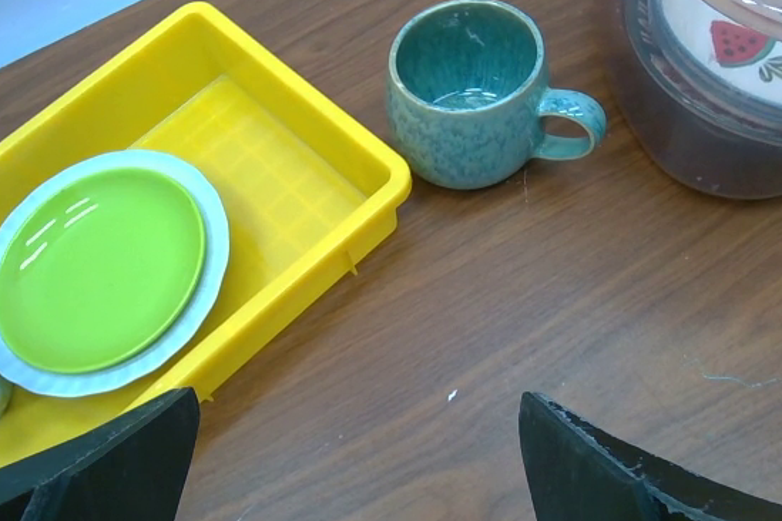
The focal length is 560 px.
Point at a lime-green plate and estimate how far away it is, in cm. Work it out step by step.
Position in the image: (100, 269)
Edges: (16, 354), (182, 188)
Apparent size = sqrt((182 - 16)^2 + (354 - 188)^2) = 235 px
Real size: about 14.9 cm
Distance = focal length * real size / apparent size = 560 * 14.9 / 235 = 35.5 cm
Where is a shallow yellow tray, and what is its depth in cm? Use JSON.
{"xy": [312, 188], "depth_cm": 40.9}
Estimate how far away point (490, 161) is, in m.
0.344
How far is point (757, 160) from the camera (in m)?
0.319
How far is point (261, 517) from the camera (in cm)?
33.2
